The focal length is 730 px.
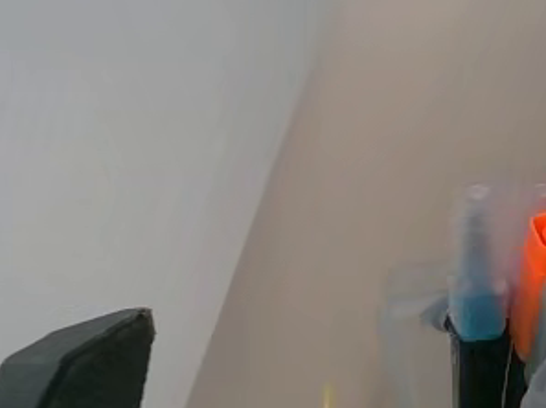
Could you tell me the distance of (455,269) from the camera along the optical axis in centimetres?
12.5

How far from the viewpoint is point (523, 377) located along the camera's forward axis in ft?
0.390

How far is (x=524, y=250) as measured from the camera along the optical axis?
0.400ft

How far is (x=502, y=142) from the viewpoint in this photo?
0.259 m

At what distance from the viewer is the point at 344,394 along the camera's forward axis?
31.8 centimetres

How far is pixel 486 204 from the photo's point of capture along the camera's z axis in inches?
4.84

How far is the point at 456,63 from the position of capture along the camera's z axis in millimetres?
310

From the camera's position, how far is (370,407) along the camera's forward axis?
0.291 meters

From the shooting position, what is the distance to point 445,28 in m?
0.330
